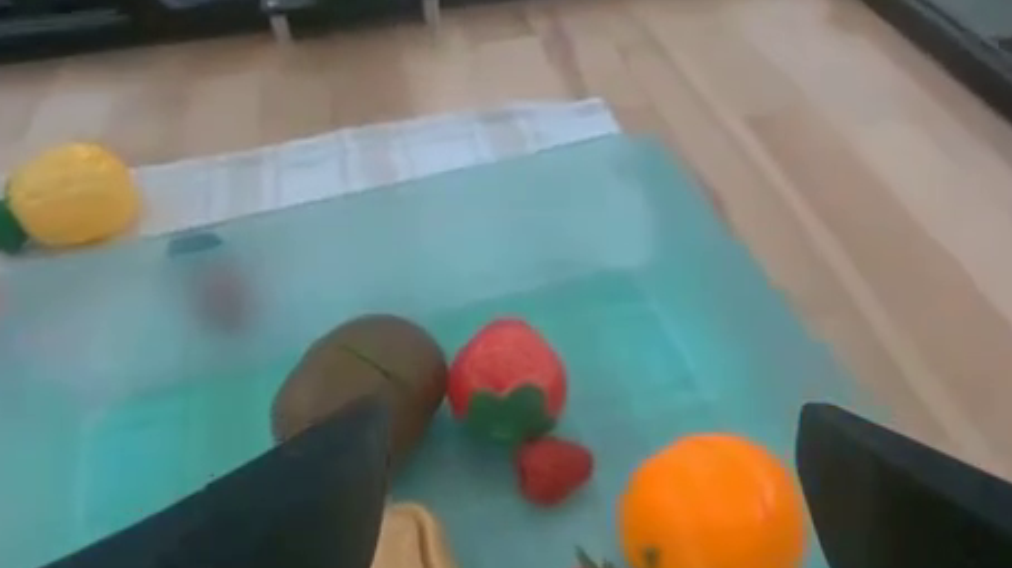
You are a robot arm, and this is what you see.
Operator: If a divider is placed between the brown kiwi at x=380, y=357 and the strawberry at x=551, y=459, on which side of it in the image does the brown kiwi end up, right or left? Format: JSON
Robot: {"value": "left"}
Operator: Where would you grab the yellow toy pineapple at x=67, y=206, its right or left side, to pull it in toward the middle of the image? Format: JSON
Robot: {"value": "right"}
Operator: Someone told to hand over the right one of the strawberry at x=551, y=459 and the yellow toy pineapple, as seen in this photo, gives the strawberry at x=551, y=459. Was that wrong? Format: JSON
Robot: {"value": "no"}
